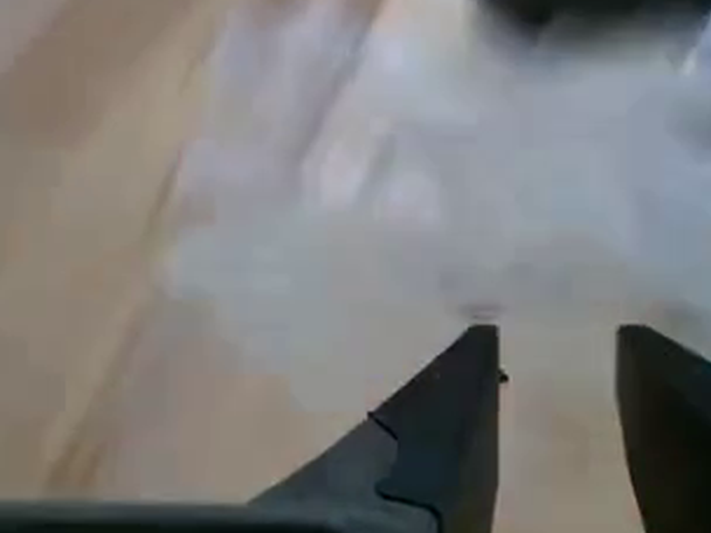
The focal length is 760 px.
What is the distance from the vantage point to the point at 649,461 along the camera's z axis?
0.310 feet

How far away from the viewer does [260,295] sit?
274 millimetres

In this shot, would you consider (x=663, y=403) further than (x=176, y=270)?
No

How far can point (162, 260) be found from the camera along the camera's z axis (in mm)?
282

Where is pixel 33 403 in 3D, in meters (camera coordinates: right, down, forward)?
(-0.094, 0.040, 0.245)

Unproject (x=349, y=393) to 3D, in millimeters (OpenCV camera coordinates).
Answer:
(-1, 41, 251)

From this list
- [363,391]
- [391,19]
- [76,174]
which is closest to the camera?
[363,391]

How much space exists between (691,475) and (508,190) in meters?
0.248

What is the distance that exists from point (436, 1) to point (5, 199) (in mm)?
238

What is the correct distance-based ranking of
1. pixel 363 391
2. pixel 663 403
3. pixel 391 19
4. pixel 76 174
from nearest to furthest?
pixel 663 403, pixel 363 391, pixel 76 174, pixel 391 19

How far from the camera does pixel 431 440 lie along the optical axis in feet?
0.239

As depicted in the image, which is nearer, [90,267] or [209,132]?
[90,267]

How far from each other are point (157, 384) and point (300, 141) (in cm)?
12.5

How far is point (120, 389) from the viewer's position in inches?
9.79

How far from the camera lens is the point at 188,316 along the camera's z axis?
26.7 centimetres

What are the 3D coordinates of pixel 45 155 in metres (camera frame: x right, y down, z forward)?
(-0.117, -0.043, 0.312)

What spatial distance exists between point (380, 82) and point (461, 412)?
298 mm

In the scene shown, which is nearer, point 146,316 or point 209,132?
point 146,316

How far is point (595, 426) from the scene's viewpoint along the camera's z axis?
0.809 ft

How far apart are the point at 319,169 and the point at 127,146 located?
0.076 meters

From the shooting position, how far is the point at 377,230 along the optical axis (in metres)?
0.297

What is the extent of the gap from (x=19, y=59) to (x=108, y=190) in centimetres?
9.1

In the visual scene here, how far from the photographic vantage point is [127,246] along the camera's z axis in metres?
0.285
